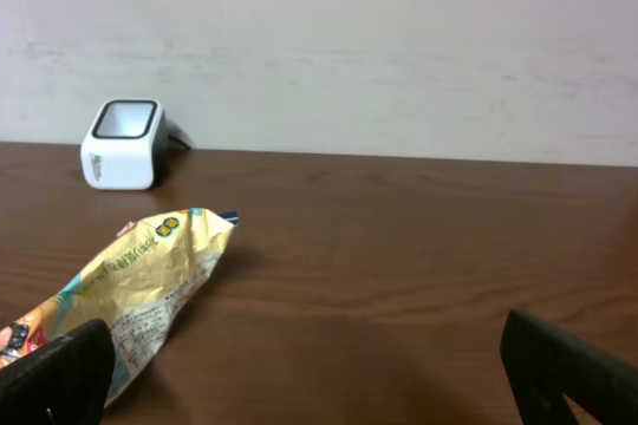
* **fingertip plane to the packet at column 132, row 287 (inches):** 5.6
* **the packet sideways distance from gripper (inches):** left: 4.5
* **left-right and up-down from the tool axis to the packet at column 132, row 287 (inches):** left: 4.5 and down: 3.3
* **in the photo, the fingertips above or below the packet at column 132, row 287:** below
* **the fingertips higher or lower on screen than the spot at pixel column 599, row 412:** higher
